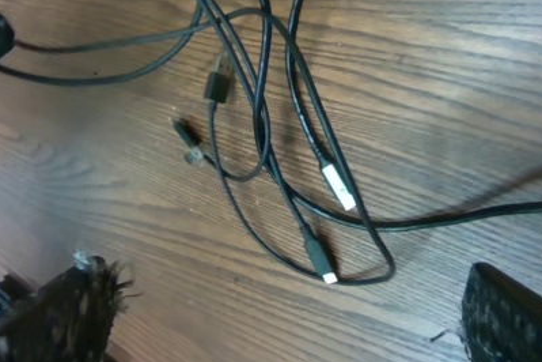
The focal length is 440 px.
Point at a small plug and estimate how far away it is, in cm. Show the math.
Position in the image: (318, 253)
Edge pixels: (305, 226), (332, 283)
Span in pixels = √((332 − 305)² + (283 − 226)²) = 63 px
Physical span ≈ 3.8 cm
Distance from the camera = focal length × physical span / span in pixels = 440 × 3.8 / 63 = 26.5 cm
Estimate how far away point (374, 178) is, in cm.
25.3
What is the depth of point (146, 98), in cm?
35.8
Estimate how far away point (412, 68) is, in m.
0.230
